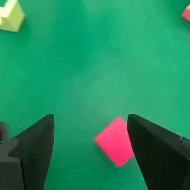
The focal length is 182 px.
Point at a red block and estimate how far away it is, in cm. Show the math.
Pixel: (115, 142)
Endpoints: (106, 127), (132, 157)
Apparent size = sqrt((132 - 106)^2 + (157 - 127)^2) = 40 px
Physical size ≈ 2.9 cm
Distance from the camera = focal length * physical size / apparent size = 182 * 2.9 / 40 = 13.2 cm
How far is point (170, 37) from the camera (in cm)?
20.1
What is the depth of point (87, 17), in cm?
22.7
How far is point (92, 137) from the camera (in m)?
0.173
